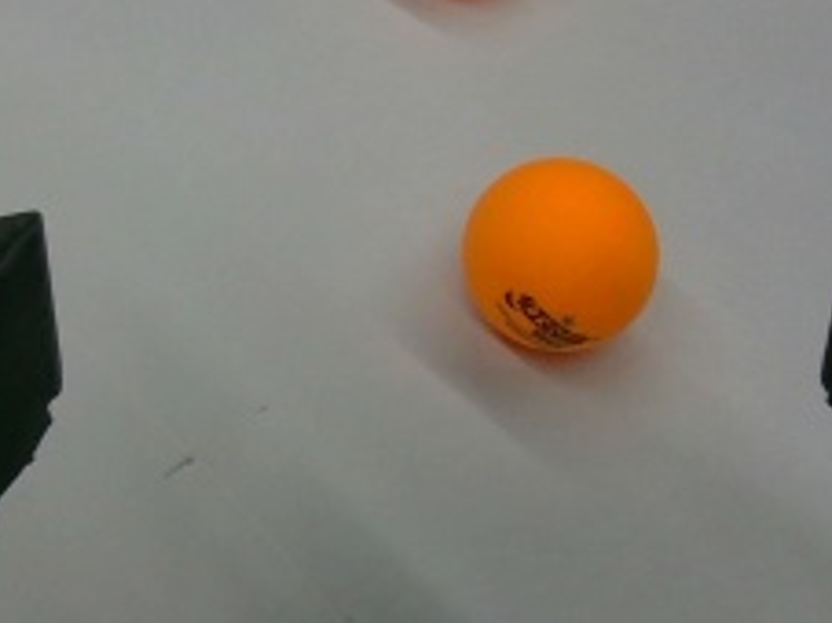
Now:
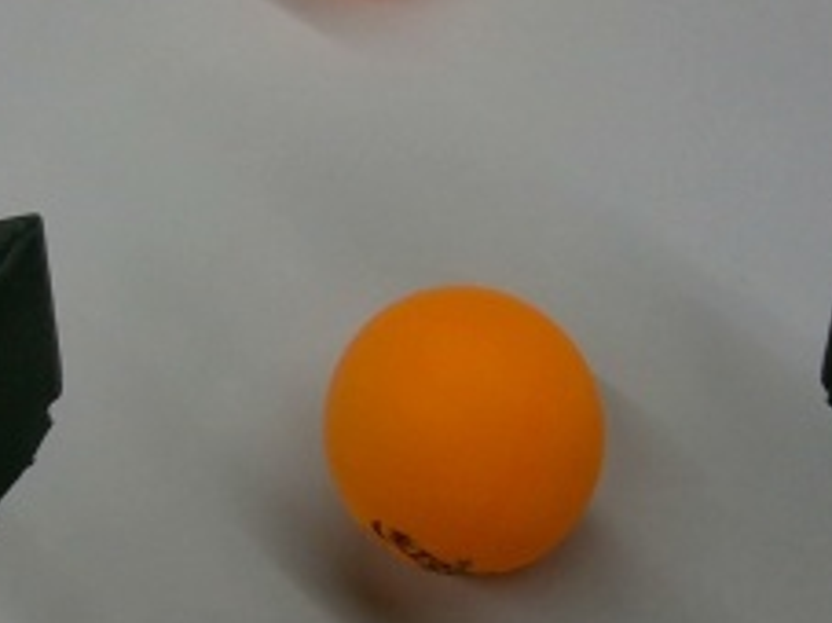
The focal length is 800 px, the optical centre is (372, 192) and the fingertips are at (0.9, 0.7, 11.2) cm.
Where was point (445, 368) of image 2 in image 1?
[558, 195]
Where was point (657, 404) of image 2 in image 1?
[685, 281]
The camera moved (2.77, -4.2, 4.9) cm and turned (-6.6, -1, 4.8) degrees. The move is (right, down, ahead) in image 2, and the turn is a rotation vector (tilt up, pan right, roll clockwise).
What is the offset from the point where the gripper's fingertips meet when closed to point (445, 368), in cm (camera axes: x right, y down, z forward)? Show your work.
Same point in image 1: (558, 195)
Lens distortion: small
Without the rotation = (558, 195) rotated by (6.6, 1, -4.8) degrees = (570, 86)
Shift in y = 86 - 368 = -282 px
Pixels from centre = 86 - 192 = -106 px
Depth = (focal length × move down - pixels from centre × move ahead) / shift = (800 × (-4.2) - (-106) × 4.9) / (-282) = (-3360 - (-519.4)) / (-282) = -2840.6 / (-282) = 10.1 cm
Right of the camera = (x - centre x) × depth / focal length = (445 - 372) × 10.1 / 800 = 0.9 cm
Down from the camera = (y - centre y) × depth / focal length = (368 - 192) × 10.1 / 800 = 2.2 cm
From the fingertips = (right, down, depth) - fingertips = (0.9, 2.2, 10.1) - (0.9, 0.7, 11.2) = (0.0, 1.5, -1.1) cm
Between the fingers? maybe
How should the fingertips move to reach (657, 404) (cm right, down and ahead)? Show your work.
Same point in image 1: (685, 281)
Lens distortion: small
Without the rotation = (685, 281) rotated by (6.6, 1, -4.8) degrees = (702, 162)
Shift in y = 162 - 404 = -242 px
Pixels from centre = 162 - 192 = -30 px
Depth = (focal length × move down - pixels from centre × move ahead) / shift = (800 × (-4.2) - (-30) × 4.9) / (-242) = (-3360 - (-147)) / (-242) = -3213 / (-242) = 13.3 cm
Right of the camera = (x - centre x) × depth / focal length = (657 - 372) × 13.3 / 800 = 4.7 cm
Down from the camera = (y - centre y) × depth / focal length = (404 - 192) × 13.3 / 800 = 3.5 cm
From the fingertips = (right, down, depth) - fingertips = (4.7, 3.5, 13.3) - (0.9, 0.7, 11.2) = (3.8, 2.8, 2.1) cm
Between the fingers? no
